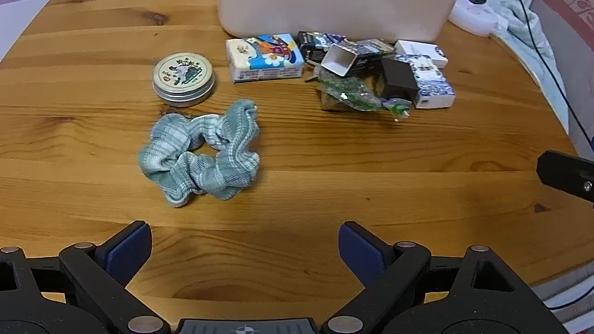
**Question:** Which is farther from the spot the photo was taken from, the green cloth @ x=182, y=172 or the round tin?
(1) the round tin
(2) the green cloth
**Answer:** 1

**Question:** Measure the width of the round tin from the image.
(1) 2.6cm
(2) 5.1cm
**Answer:** 2

